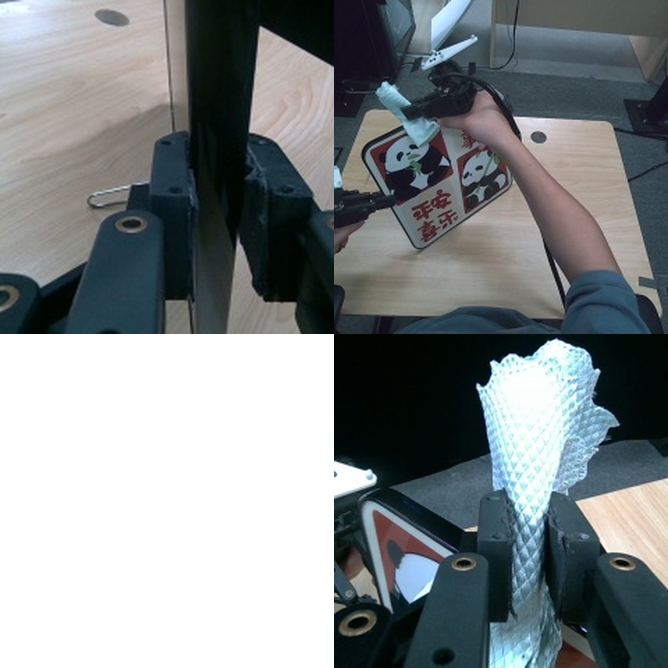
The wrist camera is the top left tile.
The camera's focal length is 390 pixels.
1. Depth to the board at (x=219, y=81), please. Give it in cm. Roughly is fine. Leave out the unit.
7
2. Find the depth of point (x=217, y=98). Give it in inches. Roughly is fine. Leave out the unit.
3
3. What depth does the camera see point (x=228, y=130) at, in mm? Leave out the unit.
80
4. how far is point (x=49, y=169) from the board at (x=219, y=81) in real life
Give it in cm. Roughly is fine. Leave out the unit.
26
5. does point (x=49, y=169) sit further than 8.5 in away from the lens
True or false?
True.
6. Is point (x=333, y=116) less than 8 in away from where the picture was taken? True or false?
False.
